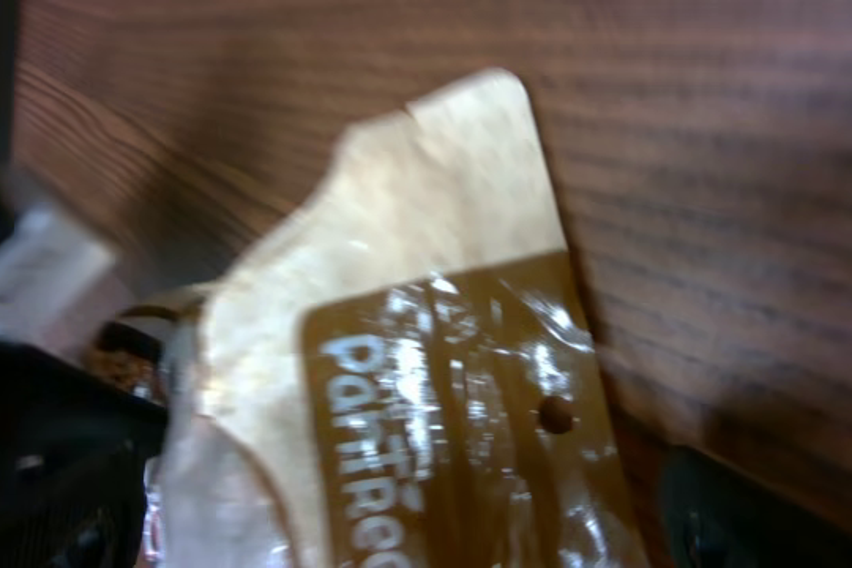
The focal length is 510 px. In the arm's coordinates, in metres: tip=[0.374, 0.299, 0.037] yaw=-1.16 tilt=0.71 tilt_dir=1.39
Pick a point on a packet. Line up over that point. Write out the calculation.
Packet: at (403, 439)
Where the gripper would land: (484, 428)
Error right in the image ≈ -0.018 m
Error up in the image ≈ -0.004 m
Image right, in the arm's axes = (cos(yaw), sin(yaw)) = (cos(-1.16), sin(-1.16)) = (0.399, -0.917)
Image up, in the arm's axes = (-sin(yaw), cos(yaw)) = (0.917, 0.399)
Move = error right · image right + error up · image up = -0.018 · (0.399, -0.917) + (-0.004) · (0.917, 0.399) = (-0.011, 0.015) m
New position = tip + move = (0.374, 0.299) + (-0.011, 0.015) = (0.363, 0.314) m
Length of the move = √((-0.011)² + 0.015²) = 0.019 m
Lined up before the move (within 0.02 m)? 0.019 < 0.02, so yes
